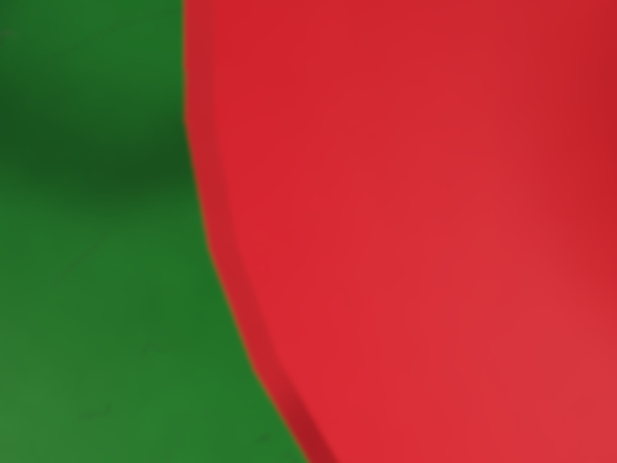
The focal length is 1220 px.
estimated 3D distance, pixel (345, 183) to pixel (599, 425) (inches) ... 1.9
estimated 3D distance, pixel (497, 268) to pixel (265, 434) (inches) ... 1.8
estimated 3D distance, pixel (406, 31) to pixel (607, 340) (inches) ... 2.0
